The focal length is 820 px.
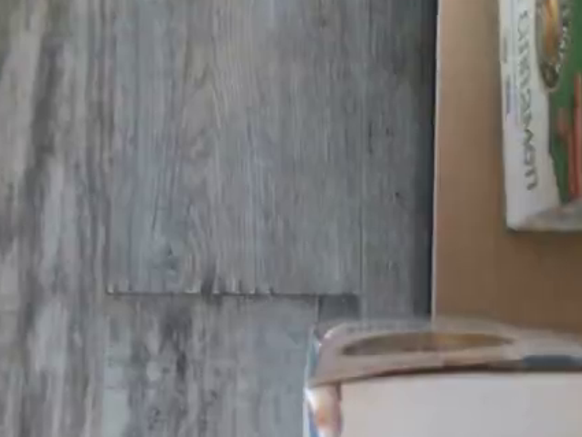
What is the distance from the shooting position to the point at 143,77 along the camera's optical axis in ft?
1.469

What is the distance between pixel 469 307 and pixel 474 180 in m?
0.055

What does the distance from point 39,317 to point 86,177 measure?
0.076 meters

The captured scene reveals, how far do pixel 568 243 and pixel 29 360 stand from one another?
273 millimetres

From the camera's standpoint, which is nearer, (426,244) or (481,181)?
(481,181)

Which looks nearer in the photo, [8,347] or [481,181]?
[481,181]

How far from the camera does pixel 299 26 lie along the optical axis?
1.472 ft

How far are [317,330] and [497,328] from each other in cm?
11.1

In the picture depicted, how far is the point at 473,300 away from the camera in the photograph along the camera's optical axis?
13.67 inches

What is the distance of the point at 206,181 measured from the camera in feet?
1.440

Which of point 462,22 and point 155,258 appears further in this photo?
point 155,258

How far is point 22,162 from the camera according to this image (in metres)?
0.445

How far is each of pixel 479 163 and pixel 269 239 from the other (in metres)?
0.127

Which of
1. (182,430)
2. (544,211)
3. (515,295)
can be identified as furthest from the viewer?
(182,430)

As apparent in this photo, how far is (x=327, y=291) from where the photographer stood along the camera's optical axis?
429mm

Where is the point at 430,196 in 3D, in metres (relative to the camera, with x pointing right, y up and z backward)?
(0.070, 0.011, -0.409)

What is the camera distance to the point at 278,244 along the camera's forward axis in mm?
433

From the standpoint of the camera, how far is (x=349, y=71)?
0.444 meters

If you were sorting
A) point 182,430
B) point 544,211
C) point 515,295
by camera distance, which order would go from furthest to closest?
point 182,430, point 515,295, point 544,211

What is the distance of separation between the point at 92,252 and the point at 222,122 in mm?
96

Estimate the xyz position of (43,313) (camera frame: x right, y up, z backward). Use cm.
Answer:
(-12.7, -4.9, -43.3)

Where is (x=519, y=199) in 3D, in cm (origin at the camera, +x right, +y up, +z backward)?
(9.0, 0.8, -32.1)

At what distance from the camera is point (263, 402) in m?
0.422
